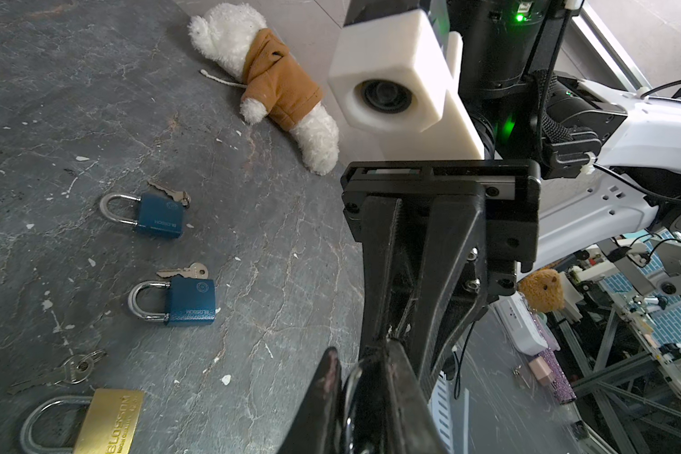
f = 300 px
Should a rope on the blue padlock located at x=160, y=213 be pulled leftwards to centre it in the frame? -> No
Suppose I mirror this picture across its horizontal axis. Would the silver shackle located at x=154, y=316 then appear on the left or right? -> Left
If you read the image row by row starting at the bottom edge, which of the blue padlock located at x=160, y=213 or the silver shackle comes up first? -> The silver shackle
Which of the blue padlock located at x=160, y=213 or the brass padlock located at x=103, y=443 could the wrist camera touch with a shorter straight move? -> The brass padlock
Compared with the silver shackle, does the blue padlock located at x=160, y=213 have more room between it and the photo's bottom edge? -> Yes
